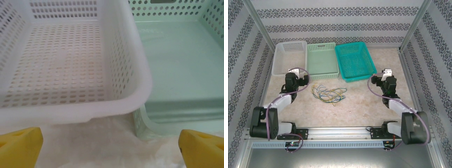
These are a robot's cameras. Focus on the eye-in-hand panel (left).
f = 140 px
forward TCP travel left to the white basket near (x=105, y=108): 28 millimetres.
